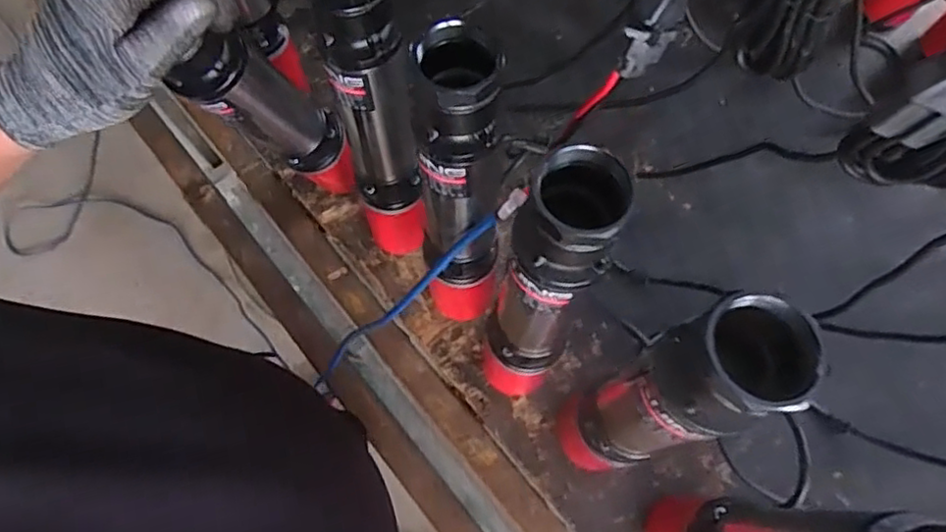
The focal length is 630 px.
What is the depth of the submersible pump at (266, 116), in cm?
56.4
